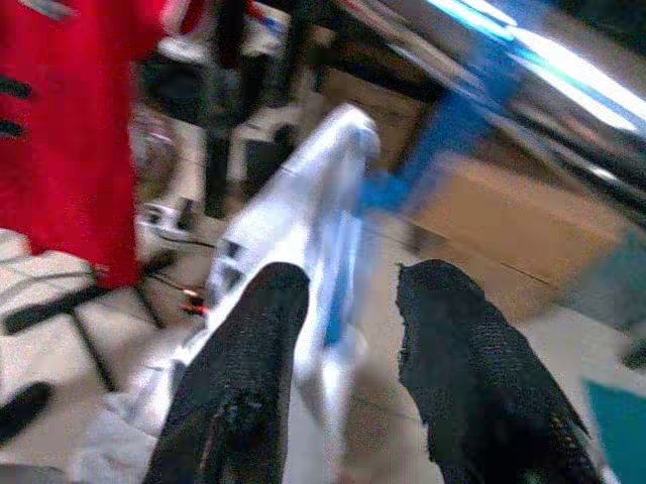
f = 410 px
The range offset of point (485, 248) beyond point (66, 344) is 15 cm.
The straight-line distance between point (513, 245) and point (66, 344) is 105 cm.
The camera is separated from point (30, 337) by 87 cm.
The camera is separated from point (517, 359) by 6 cm.
